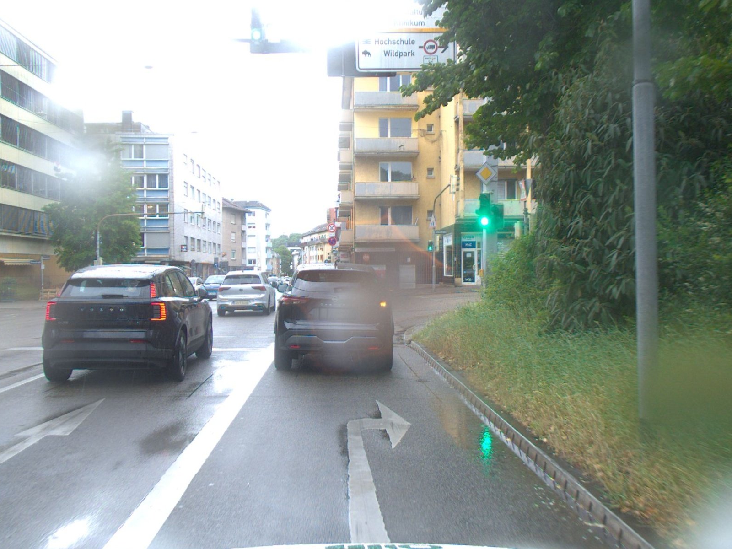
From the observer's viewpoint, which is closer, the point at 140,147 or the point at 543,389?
the point at 543,389

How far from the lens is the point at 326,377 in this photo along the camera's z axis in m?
10.5

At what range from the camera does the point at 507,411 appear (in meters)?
7.75

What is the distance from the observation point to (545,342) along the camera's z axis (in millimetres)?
8257

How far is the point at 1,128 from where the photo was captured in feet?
166

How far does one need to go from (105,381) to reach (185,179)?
72.7 meters

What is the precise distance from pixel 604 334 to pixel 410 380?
10.1 feet

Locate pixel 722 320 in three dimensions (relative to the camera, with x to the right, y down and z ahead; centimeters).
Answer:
(316, 38, 665)

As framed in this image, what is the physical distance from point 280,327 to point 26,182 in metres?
51.4

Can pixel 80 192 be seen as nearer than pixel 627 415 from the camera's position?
No

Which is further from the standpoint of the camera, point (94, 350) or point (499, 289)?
point (499, 289)

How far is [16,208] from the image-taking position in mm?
53256

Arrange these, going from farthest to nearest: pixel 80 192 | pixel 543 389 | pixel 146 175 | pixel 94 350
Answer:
pixel 146 175 > pixel 80 192 > pixel 94 350 > pixel 543 389

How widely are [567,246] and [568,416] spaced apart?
357 centimetres

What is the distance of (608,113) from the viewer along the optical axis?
343 inches

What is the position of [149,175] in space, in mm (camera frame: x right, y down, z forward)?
(-21779, -9509, 73691)

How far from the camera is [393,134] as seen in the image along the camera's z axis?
186 feet

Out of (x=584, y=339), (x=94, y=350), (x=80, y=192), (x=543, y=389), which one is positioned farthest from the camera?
(x=80, y=192)

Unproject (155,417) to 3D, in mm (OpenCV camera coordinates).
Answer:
(-2195, 1417, 7650)

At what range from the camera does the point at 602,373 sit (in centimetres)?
644

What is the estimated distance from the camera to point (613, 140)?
28.3 feet

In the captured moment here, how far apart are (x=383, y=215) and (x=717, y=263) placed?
46.3m

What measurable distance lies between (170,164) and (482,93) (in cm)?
6393
